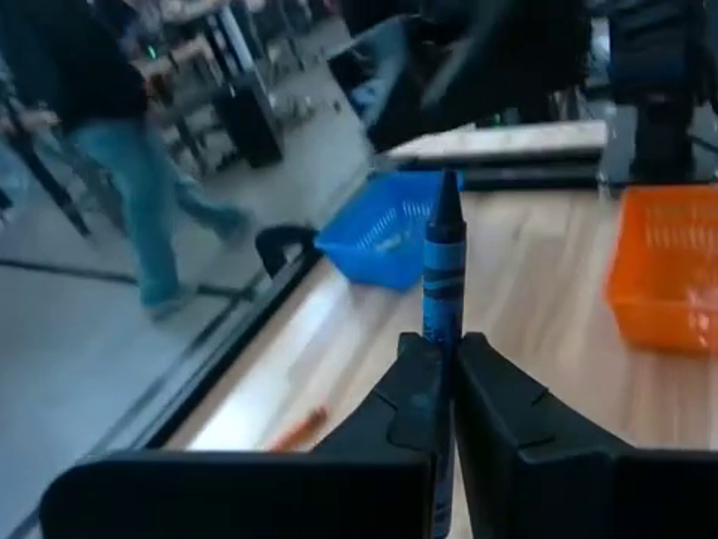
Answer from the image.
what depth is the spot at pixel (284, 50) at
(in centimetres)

534.9cm

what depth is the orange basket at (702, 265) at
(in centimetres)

39.0cm

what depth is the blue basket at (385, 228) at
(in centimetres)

60.0cm

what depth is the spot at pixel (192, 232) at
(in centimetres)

310.1cm

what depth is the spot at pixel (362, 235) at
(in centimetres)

57.7cm

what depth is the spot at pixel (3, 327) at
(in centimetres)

288.0cm

